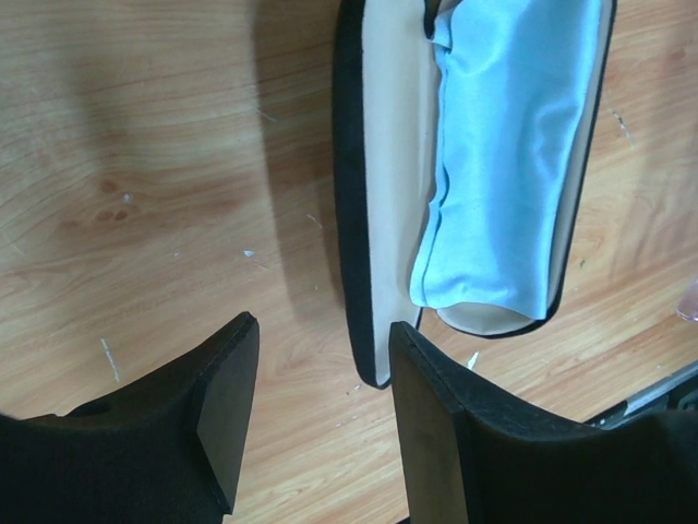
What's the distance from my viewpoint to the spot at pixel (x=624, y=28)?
22.4 cm

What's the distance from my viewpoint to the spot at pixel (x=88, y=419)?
6.6 cm

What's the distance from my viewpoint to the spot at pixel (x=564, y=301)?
29.5 cm

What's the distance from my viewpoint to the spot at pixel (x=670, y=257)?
32.3 cm

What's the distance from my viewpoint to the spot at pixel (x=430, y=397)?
9.0 cm

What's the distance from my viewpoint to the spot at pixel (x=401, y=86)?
16.7 cm

